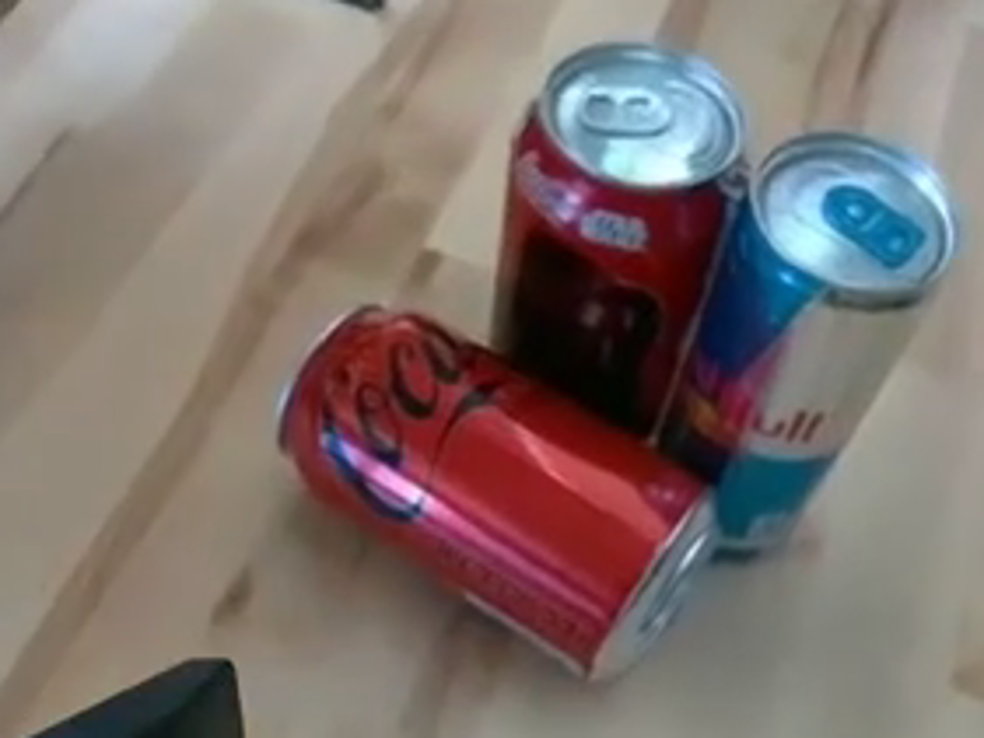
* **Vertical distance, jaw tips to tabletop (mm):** 217
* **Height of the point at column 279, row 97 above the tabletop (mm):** 0
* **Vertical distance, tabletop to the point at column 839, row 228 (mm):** 133
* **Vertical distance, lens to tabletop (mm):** 320
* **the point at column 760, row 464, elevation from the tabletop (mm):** 61
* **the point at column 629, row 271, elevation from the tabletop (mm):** 101
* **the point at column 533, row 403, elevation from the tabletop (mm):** 63
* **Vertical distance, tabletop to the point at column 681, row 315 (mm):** 86
